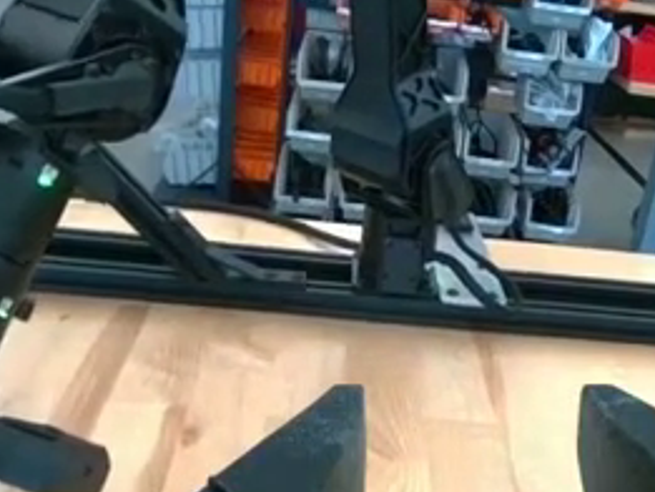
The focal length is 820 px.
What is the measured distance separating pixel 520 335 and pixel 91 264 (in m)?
0.318

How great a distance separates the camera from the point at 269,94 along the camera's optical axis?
2518 millimetres

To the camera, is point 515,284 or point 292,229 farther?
point 292,229

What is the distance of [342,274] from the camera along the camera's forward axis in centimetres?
63.2

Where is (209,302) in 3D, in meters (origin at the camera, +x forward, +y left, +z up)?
(0.591, 0.083, -0.041)

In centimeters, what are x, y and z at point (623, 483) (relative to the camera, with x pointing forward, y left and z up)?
(8.5, -3.3, -2.6)

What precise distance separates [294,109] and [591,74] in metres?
0.793

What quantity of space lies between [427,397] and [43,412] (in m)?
0.227

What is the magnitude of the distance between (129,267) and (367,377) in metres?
0.197

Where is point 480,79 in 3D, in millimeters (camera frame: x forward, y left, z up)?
(2217, -424, 457)

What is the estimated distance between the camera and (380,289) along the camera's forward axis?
23.52 inches

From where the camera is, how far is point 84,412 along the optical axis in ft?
1.528

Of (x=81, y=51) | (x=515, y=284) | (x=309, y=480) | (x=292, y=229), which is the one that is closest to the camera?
(x=309, y=480)

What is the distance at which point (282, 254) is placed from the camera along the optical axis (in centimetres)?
64.2

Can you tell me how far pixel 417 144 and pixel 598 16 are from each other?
5.709 ft

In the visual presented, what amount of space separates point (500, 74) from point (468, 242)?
1655 millimetres

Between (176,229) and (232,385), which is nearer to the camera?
(232,385)

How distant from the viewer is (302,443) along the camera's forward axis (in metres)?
0.084

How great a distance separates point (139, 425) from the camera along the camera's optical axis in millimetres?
458

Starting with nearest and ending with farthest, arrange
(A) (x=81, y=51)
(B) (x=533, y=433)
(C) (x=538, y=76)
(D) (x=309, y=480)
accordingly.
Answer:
1. (D) (x=309, y=480)
2. (A) (x=81, y=51)
3. (B) (x=533, y=433)
4. (C) (x=538, y=76)

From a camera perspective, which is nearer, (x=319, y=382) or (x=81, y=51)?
(x=81, y=51)

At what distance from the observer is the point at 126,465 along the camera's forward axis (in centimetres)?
42.6

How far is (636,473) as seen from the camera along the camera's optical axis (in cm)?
8.2
